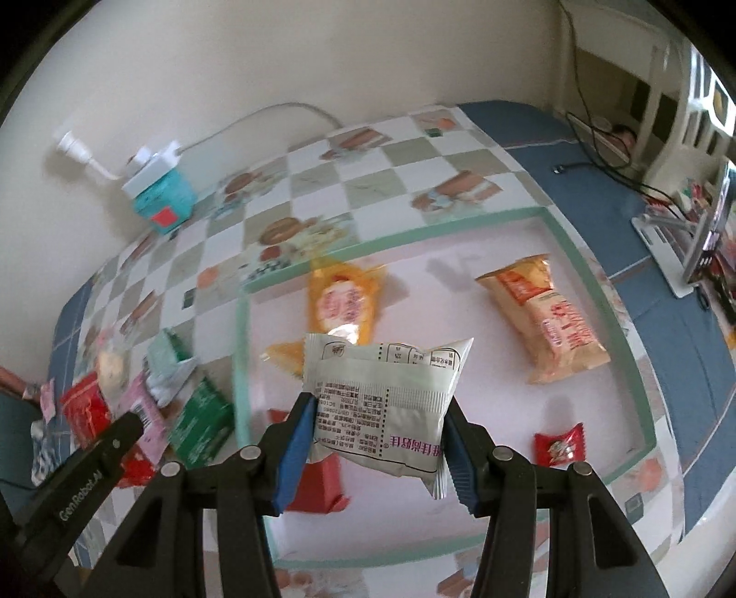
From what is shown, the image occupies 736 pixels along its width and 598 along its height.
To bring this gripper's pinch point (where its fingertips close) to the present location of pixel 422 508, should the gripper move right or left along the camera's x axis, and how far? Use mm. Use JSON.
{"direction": "right", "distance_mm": 33}

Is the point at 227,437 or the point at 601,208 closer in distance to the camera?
the point at 227,437

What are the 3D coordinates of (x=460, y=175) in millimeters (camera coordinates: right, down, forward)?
(102, -173, 287)

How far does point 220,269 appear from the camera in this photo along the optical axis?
295 mm

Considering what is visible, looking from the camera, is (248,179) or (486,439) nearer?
(486,439)

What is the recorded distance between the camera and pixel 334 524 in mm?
167

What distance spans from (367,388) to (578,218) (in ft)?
0.986

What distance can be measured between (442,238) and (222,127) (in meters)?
0.386

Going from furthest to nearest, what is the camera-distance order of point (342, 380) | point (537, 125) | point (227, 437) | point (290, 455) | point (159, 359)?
point (537, 125), point (159, 359), point (227, 437), point (342, 380), point (290, 455)

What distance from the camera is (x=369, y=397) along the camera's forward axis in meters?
0.106

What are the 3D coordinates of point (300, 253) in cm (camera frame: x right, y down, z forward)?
(-7.4, -7.3, 27.8)

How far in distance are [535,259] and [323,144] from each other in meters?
0.351

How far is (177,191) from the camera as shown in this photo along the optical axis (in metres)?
0.335

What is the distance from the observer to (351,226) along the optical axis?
0.280 m

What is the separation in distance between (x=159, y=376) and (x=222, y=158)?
14.33 inches

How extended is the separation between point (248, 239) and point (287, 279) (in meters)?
0.117

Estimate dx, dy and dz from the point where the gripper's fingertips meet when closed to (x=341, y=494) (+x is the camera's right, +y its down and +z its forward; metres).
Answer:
(-0.023, 0.081, 0.041)

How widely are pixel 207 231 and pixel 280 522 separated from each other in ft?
1.210

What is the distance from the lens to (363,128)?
0.362 metres

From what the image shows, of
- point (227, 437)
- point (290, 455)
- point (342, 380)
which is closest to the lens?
point (290, 455)

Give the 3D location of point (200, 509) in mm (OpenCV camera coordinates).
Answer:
(-53, 57, 60)

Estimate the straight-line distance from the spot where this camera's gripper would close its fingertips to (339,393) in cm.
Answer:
2.5

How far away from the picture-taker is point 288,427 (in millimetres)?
88

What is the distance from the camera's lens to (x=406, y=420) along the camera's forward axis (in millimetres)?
99

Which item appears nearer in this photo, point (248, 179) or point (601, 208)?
point (601, 208)

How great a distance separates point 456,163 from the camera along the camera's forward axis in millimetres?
298

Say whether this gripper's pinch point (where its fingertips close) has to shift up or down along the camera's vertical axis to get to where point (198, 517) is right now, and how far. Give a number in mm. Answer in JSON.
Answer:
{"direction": "down", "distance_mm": 21}
